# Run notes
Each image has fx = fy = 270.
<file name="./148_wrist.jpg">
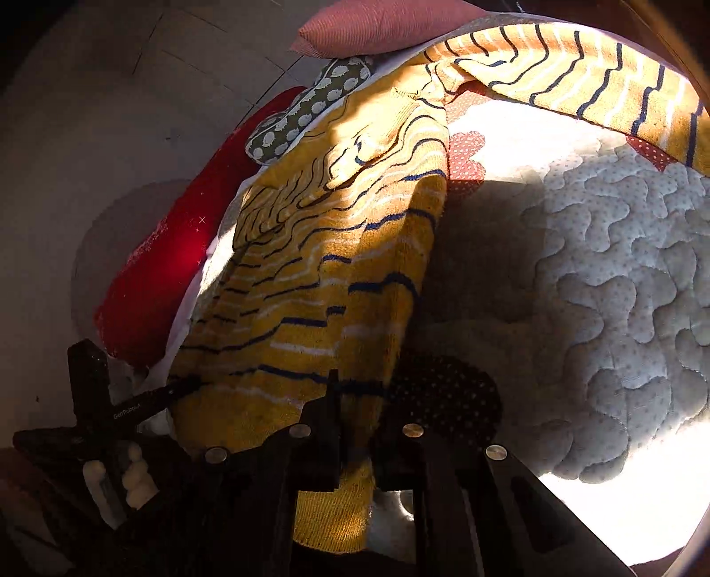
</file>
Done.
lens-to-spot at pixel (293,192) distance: 13.2 inches
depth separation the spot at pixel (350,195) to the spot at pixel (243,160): 21.2 inches
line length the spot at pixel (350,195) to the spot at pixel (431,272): 5.2 inches
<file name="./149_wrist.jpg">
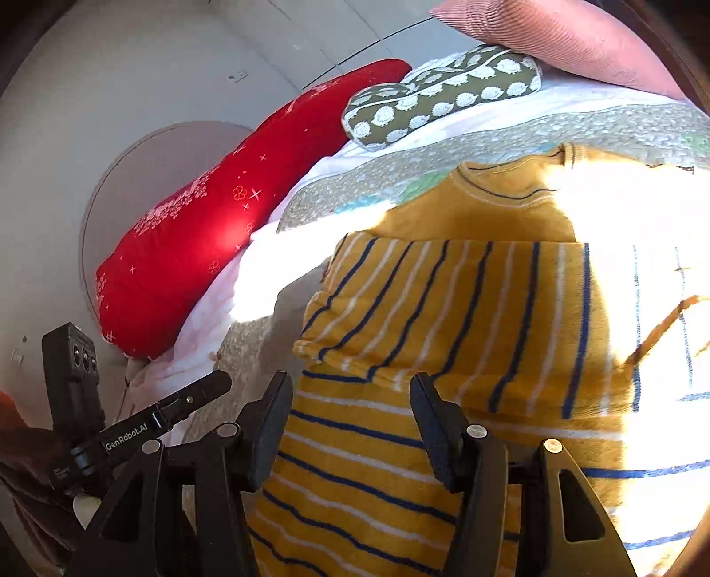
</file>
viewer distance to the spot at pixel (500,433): 4.8 inches
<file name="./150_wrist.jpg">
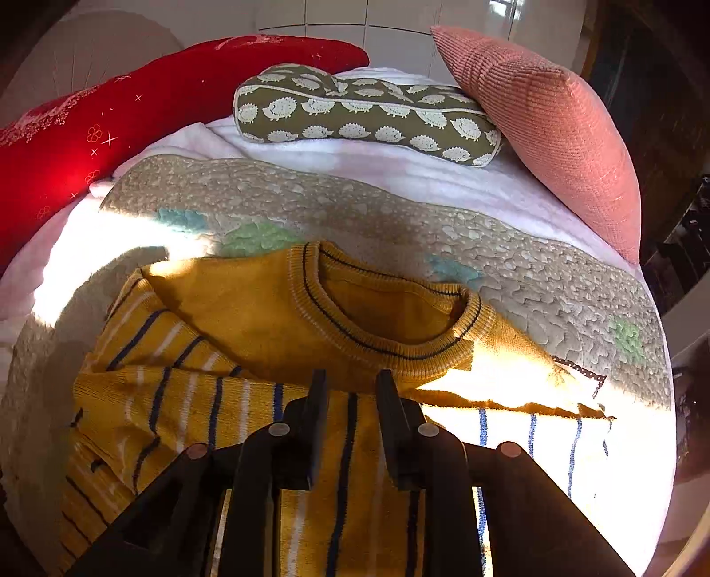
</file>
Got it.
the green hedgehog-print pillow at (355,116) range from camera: 11.8 inches
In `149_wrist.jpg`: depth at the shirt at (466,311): 7.0 inches
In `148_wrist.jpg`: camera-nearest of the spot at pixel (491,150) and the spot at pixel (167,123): The spot at pixel (491,150)
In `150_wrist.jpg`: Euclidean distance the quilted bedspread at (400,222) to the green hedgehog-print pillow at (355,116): 7.2 inches
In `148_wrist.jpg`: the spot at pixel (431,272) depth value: 5.5 inches
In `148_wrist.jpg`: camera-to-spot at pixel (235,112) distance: 69.4 inches
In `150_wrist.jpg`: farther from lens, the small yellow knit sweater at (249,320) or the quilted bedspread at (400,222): The quilted bedspread
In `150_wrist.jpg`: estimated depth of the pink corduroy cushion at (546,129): 6.7 inches
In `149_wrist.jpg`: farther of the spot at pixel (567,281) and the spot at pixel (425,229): The spot at pixel (425,229)
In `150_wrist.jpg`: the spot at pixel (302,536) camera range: 4.1 inches
